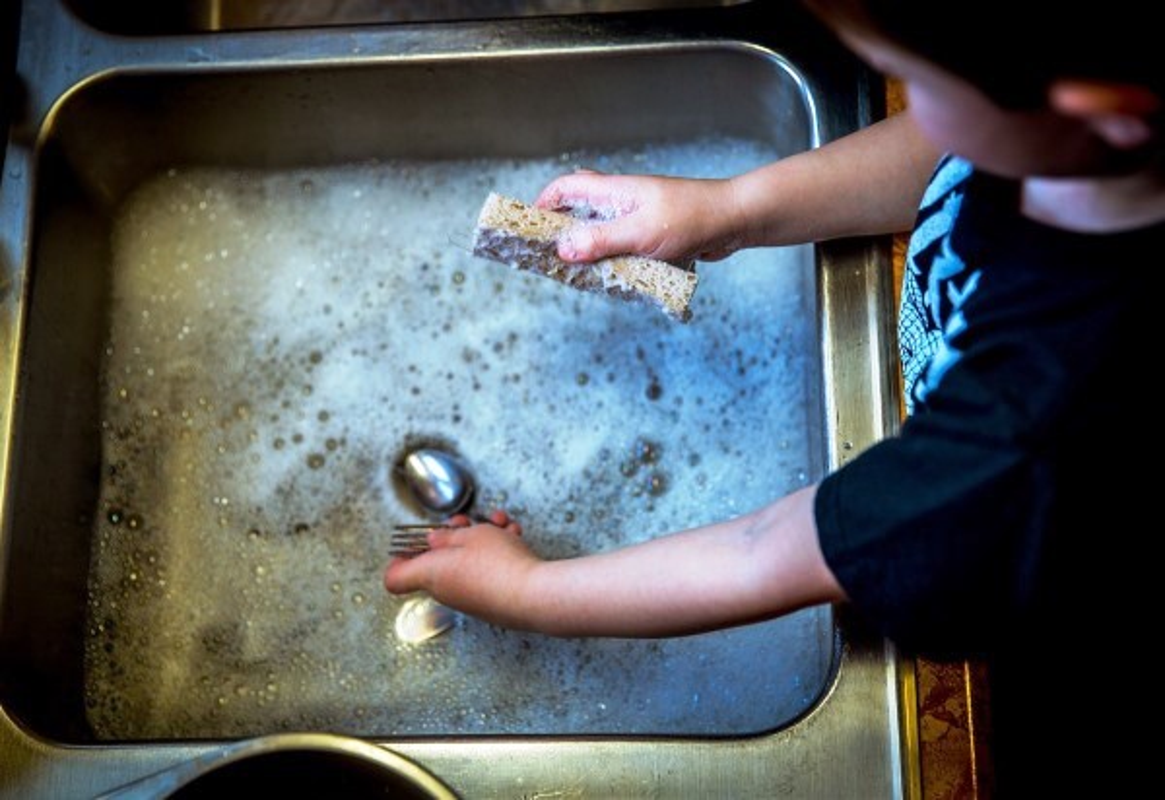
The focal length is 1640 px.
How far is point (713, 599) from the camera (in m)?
0.744
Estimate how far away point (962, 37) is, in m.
0.599
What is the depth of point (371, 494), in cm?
93.8
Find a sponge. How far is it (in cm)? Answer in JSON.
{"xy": [599, 276], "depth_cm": 83.9}
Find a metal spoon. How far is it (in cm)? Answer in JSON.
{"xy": [437, 480], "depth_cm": 92.5}
